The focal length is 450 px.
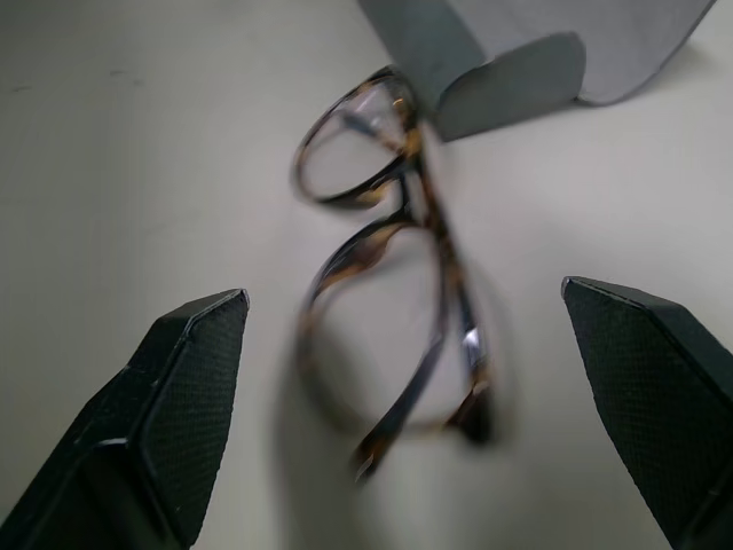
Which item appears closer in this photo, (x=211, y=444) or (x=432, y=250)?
(x=211, y=444)

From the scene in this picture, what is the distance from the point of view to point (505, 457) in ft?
0.347

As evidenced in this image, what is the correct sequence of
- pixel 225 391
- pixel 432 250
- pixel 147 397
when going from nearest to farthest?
pixel 147 397 → pixel 225 391 → pixel 432 250

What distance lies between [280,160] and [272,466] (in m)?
0.104

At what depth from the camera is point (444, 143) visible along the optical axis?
166 millimetres

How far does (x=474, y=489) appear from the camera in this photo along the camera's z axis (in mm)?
103

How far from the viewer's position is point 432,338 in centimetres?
12.4

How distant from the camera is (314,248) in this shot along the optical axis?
143 millimetres

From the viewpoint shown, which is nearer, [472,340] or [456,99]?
[472,340]

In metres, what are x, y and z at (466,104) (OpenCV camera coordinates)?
(0.035, -0.058, 0.157)

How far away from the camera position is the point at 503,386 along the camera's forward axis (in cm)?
11.5

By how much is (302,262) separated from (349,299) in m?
0.020

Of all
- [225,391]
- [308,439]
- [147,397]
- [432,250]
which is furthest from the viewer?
[432,250]

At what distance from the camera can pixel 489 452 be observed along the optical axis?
107 millimetres

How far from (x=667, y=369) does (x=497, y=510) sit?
0.052 meters

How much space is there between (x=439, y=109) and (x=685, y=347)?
11.3 centimetres

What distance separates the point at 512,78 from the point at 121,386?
0.152 m

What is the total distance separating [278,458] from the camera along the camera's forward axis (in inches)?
4.26

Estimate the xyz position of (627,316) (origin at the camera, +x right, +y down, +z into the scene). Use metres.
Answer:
(0.045, 0.008, 0.078)

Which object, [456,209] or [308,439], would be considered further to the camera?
[456,209]

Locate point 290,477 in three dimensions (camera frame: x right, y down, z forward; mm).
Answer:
(-17, 48, 106)

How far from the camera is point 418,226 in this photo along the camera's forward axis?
0.477 ft

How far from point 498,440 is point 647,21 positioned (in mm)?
160
